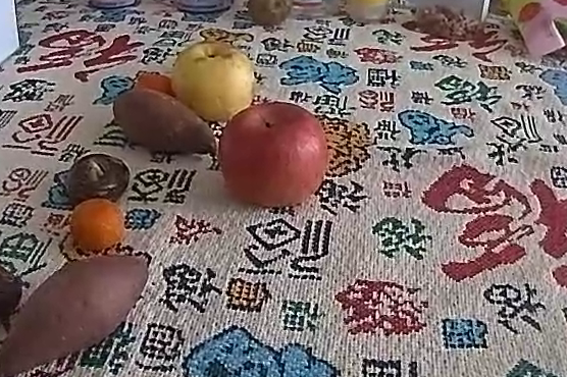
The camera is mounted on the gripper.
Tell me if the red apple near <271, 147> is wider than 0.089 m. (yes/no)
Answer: no
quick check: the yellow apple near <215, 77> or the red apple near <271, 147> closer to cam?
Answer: The closer one is the red apple.
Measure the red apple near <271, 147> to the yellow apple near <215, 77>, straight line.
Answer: approx 4.8 in
